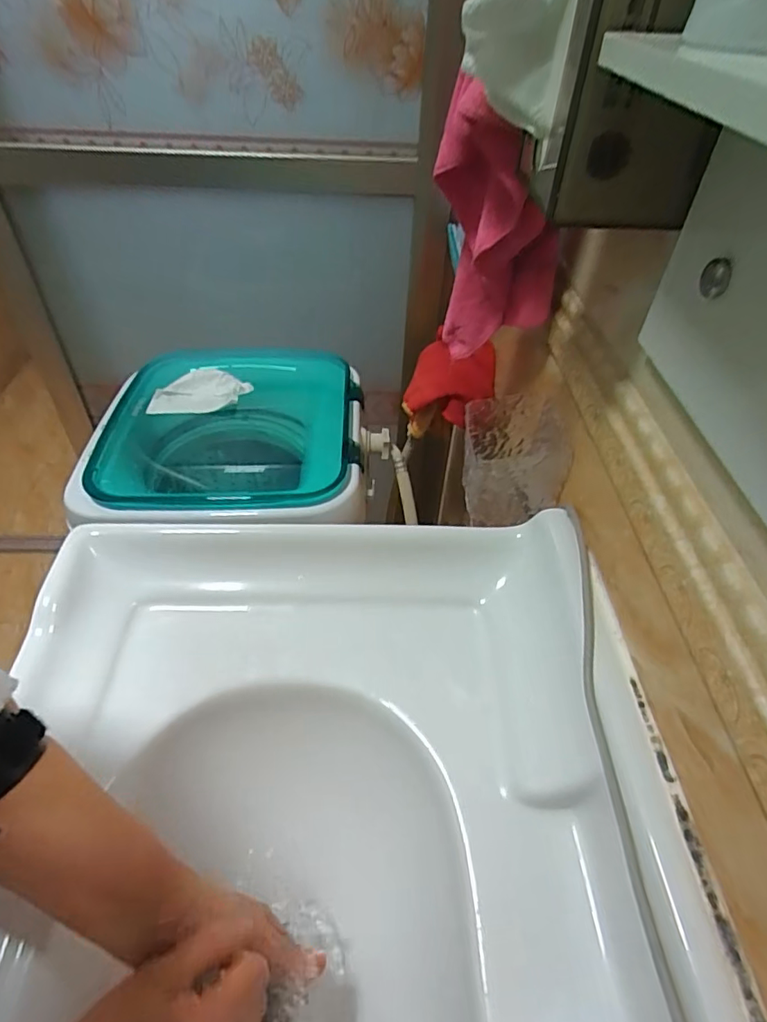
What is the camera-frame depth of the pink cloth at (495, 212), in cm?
56.9
